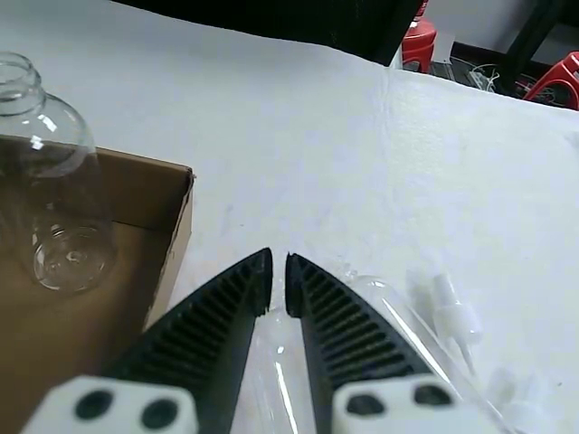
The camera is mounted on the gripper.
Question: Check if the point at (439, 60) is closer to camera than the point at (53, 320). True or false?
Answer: False

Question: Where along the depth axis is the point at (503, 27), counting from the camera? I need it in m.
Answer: 1.561 m

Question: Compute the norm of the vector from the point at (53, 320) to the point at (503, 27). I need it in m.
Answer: 1.810 m

